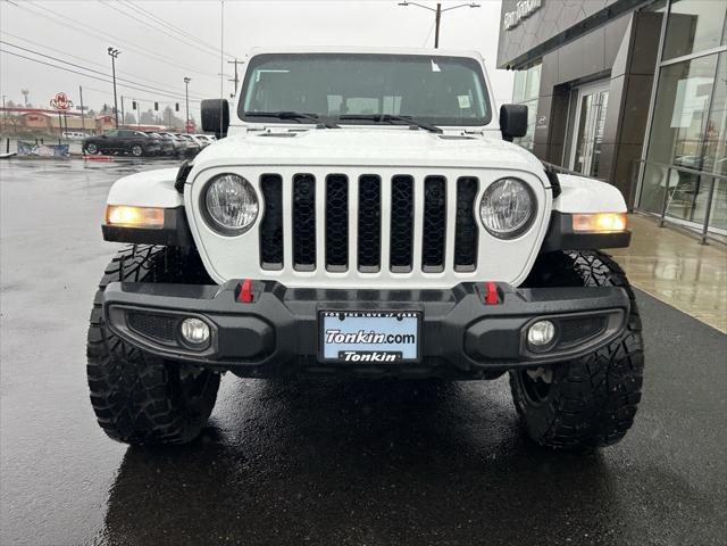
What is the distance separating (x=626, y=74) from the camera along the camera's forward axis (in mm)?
11984

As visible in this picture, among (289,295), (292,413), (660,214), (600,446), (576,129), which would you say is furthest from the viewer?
(576,129)

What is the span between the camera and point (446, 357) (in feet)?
7.07

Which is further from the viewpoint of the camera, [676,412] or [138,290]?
[676,412]

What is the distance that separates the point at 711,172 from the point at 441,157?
9526 millimetres

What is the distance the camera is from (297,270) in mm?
2326

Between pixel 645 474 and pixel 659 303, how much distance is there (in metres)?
3.36

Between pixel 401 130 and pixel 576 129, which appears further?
pixel 576 129

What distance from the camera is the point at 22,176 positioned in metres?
18.4

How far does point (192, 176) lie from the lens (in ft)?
7.57

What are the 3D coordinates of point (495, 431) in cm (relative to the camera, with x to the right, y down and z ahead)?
(69, 83, 311)

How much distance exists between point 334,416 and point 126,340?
1369mm

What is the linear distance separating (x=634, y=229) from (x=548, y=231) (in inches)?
334

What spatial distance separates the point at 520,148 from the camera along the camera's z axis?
2826 millimetres

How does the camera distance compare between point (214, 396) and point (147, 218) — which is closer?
point (147, 218)

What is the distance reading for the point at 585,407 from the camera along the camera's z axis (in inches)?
101

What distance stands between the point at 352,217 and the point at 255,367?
2.19ft

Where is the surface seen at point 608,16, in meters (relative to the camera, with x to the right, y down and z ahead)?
(5.51, -5.76, 13.35)

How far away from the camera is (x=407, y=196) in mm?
2289

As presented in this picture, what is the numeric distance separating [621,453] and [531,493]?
0.65m

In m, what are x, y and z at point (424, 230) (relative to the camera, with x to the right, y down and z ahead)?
(0.24, -0.17, 2.31)

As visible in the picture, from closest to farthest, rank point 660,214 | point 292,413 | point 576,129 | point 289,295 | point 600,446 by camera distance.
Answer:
point 289,295
point 600,446
point 292,413
point 660,214
point 576,129

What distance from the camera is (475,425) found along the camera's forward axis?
3160 millimetres
